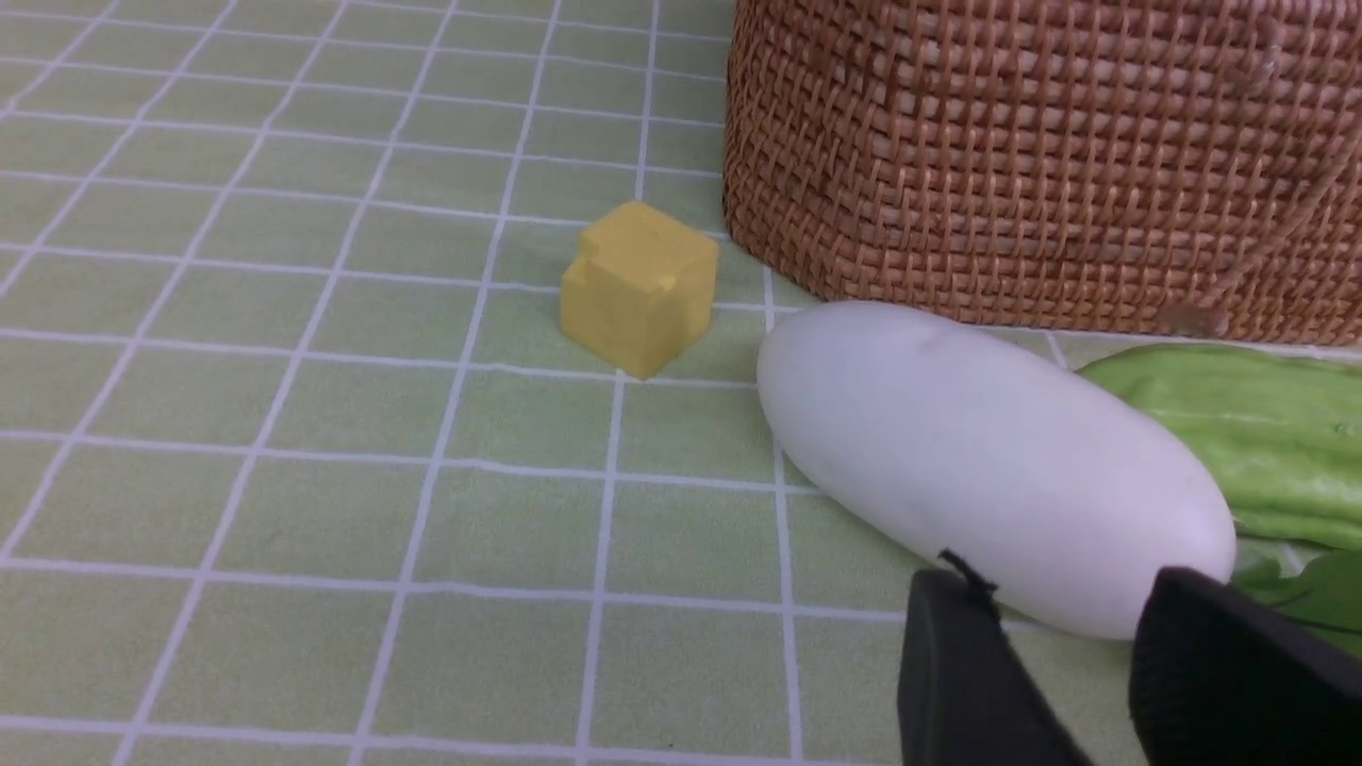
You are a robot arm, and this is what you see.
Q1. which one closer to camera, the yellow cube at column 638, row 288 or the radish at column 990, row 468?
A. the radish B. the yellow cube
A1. A

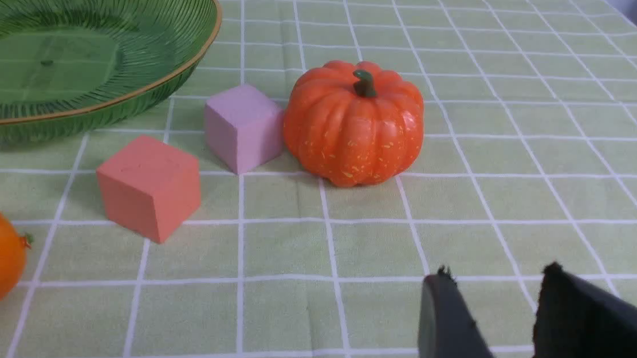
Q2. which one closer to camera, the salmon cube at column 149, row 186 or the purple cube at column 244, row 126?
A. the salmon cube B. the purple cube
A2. A

